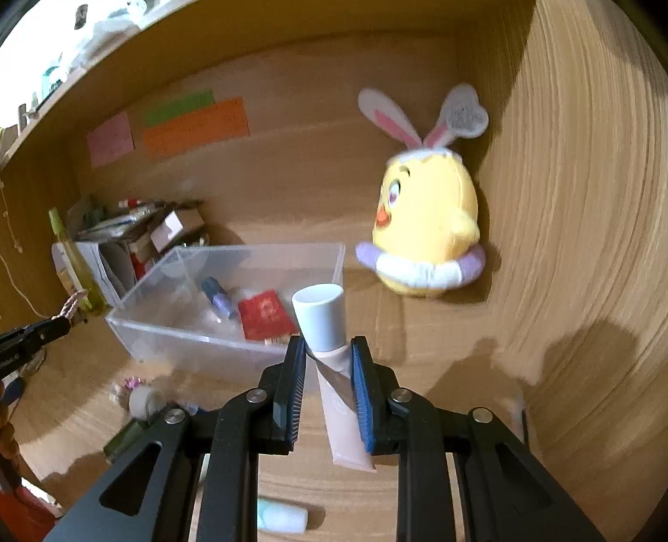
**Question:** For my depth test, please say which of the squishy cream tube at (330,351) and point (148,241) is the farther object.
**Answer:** point (148,241)

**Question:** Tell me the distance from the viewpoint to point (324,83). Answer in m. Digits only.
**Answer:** 0.309

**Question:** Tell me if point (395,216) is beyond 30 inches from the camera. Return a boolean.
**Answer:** False

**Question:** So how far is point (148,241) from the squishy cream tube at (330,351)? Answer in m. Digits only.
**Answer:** 0.422

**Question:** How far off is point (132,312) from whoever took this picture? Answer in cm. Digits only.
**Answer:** 25.6

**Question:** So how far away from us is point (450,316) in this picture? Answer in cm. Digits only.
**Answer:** 29.7

